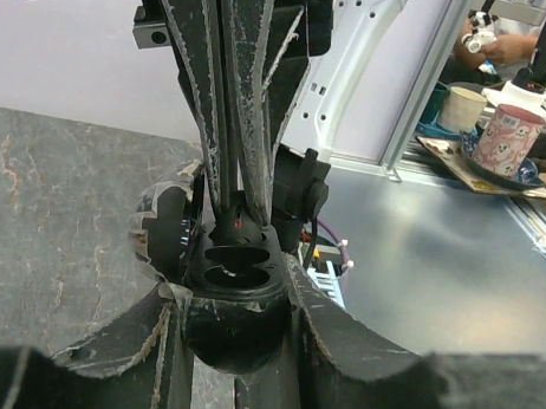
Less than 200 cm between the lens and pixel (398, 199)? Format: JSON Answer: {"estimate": true}
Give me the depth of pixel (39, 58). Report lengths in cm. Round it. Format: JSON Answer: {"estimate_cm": 72}
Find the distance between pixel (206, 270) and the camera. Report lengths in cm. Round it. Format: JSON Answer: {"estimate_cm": 12}
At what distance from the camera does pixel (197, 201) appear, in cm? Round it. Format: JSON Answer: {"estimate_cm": 13}
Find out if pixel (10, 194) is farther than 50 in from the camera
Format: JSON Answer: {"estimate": false}
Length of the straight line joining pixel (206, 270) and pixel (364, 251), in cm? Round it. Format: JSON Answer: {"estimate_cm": 54}
